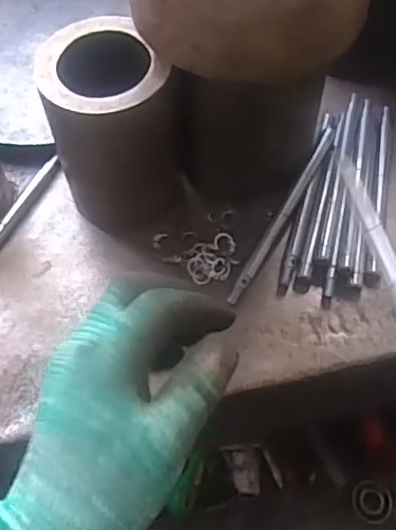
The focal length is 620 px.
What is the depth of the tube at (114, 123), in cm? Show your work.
Endpoints: (86, 19), (152, 223)
True span ≈ 15.3 cm
Apparent span = √((152 − 86)² + (223 − 19)²) = 214 px
Distance = focal length × true span ÷ apparent span = 620 × 15.3 ÷ 214 = 44.3 cm
